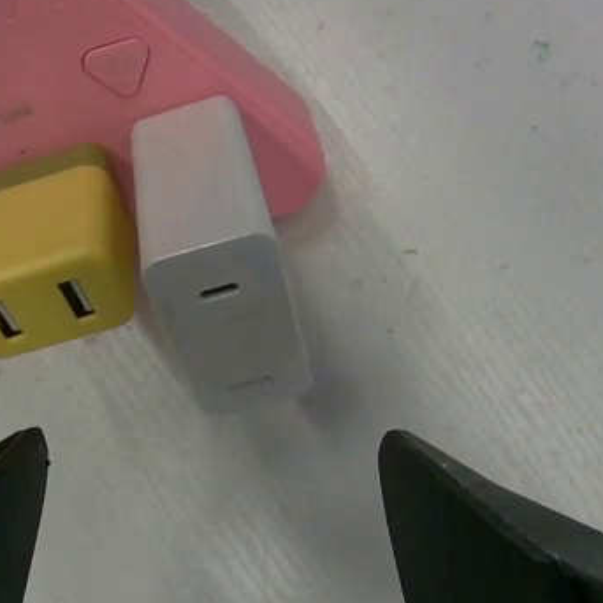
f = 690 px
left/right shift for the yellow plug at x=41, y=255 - 0.037 metres left
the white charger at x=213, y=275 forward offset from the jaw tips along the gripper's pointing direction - 0.019 metres
